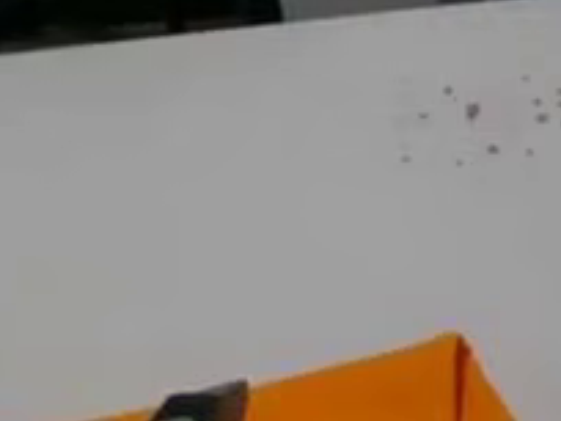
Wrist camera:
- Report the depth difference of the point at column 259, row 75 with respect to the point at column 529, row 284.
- ~21.8 centimeters
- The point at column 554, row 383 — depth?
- ~34.7 centimeters
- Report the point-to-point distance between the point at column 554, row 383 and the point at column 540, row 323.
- ~3.4 centimeters
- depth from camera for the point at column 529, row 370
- ~35.6 centimeters
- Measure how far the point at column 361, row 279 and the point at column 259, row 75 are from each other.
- ~23.2 centimeters
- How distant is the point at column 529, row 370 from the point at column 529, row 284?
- ~5.0 centimeters
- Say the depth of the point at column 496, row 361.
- ~36.3 centimeters
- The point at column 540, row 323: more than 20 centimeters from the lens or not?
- yep
